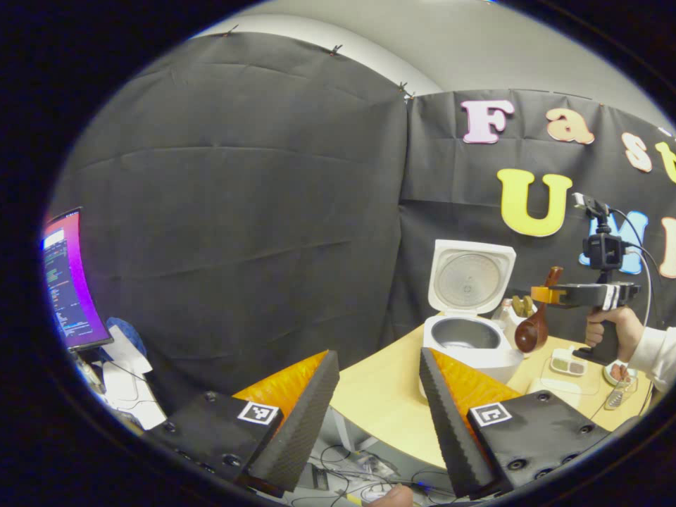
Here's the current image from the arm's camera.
Which is farther away in this picture, pixel <446, 220> or the white rice cooker near <467, 341>?
Answer: pixel <446, 220>
Camera-to-pixel <503, 192> range? Report lengths in centimetres.
Answer: 80.9 cm
Range to pixel <542, 227>? Report lengths in centimetres.
Answer: 68.1 cm
